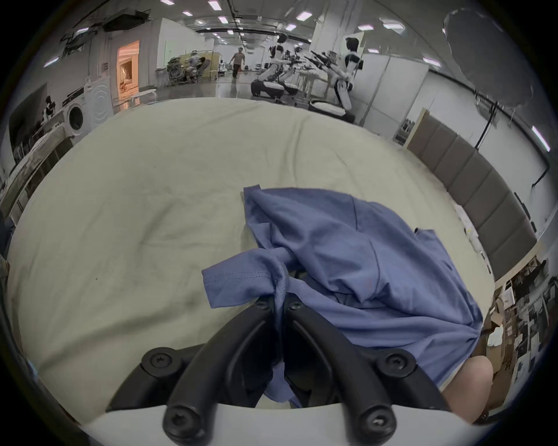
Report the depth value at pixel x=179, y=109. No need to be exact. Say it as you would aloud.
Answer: Forty-six centimetres.
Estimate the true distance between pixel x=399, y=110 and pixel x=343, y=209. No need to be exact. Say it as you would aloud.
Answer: Three hundred four centimetres.
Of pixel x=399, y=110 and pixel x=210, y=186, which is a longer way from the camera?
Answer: Pixel x=399, y=110.
